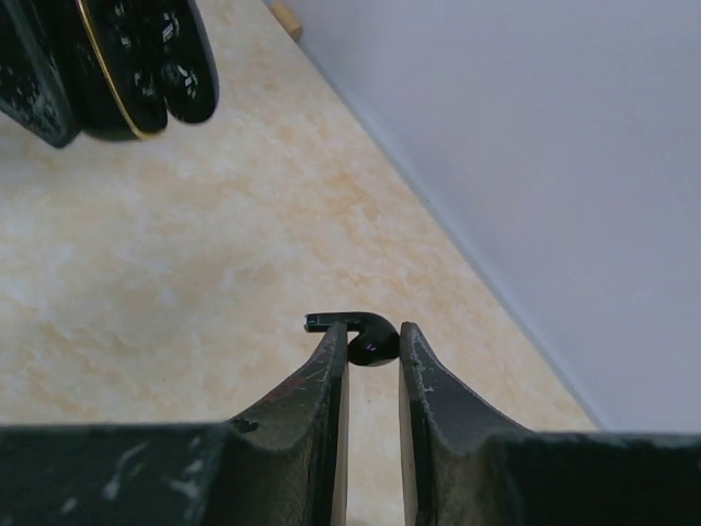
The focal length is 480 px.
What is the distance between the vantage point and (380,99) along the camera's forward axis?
0.648 meters

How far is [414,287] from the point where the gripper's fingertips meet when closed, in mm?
427

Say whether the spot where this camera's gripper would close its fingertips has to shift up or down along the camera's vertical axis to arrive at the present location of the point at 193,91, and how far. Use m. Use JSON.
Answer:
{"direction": "up", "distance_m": 0.083}

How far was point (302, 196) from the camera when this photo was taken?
1.825 feet

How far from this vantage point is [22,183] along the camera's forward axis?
0.430m

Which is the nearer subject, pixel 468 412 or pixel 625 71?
pixel 468 412

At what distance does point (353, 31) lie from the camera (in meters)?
0.631

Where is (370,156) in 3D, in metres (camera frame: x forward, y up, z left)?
(0.637, 0.143, -0.029)

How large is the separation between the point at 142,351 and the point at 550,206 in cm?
45.5

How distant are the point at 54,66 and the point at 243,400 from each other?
33.0cm

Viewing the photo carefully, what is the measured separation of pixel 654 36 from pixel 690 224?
185 millimetres

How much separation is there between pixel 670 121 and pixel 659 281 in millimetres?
174

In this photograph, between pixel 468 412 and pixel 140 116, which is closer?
pixel 468 412

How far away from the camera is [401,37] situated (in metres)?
0.586

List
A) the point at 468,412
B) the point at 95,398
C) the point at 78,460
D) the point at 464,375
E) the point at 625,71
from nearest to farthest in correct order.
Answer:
the point at 78,460, the point at 468,412, the point at 95,398, the point at 625,71, the point at 464,375

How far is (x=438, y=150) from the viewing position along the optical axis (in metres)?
0.620

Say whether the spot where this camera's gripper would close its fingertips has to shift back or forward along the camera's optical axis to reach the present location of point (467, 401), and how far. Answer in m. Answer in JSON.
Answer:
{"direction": "back", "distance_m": 0.065}

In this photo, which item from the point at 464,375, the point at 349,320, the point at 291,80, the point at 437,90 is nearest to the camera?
the point at 349,320

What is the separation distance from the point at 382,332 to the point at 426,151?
0.527 metres

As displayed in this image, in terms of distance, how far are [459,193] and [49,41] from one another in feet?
1.747

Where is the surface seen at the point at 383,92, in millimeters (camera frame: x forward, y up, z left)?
(639, 230, -46)

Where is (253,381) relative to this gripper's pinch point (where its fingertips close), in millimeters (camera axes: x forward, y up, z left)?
(290, -87, 96)

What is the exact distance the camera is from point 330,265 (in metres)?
0.531

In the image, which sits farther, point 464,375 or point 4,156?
point 464,375

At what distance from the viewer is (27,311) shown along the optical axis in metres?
0.389

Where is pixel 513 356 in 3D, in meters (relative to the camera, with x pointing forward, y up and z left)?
(0.591, -0.120, -0.209)

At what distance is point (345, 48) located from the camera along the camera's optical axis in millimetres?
651
